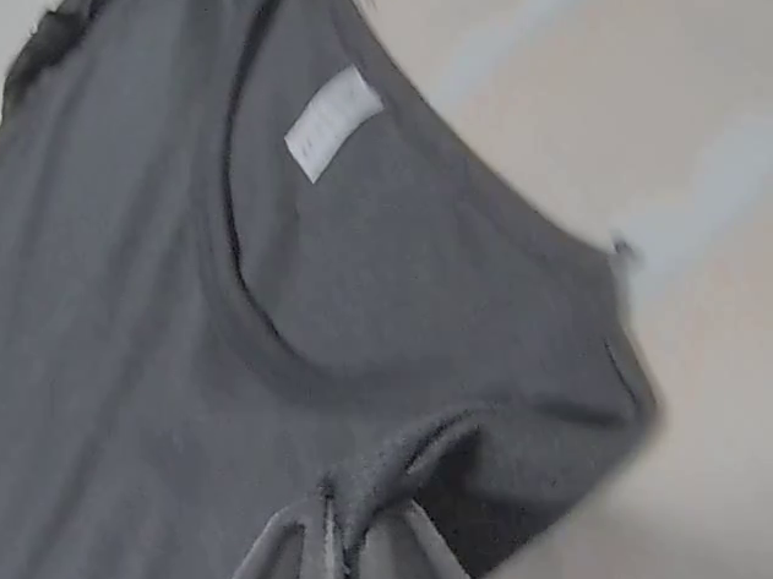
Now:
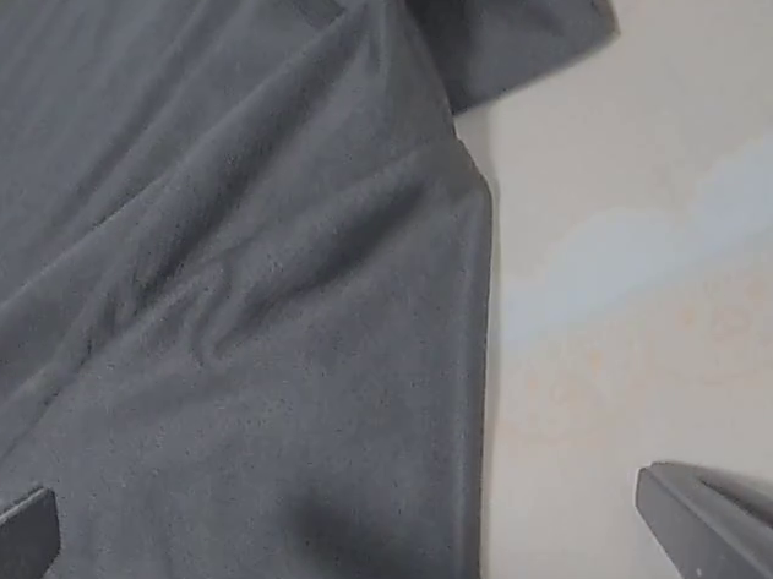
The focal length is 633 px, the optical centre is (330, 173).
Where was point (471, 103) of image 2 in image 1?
[507, 521]
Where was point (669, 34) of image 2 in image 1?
[746, 418]
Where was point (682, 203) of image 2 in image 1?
out of view
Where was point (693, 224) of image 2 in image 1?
out of view
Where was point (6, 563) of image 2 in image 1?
on the gripper
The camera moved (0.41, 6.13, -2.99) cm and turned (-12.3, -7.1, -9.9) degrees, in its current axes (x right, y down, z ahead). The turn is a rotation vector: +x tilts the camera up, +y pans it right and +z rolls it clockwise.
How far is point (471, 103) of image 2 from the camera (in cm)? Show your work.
Same point in image 1: (507, 521)
Lens distortion: too large to triangulate
Estimated depth ≈ 14.1 cm
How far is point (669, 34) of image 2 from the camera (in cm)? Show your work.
Same point in image 1: (746, 418)
Lens distortion: too large to triangulate
Estimated depth ≈ 11.8 cm
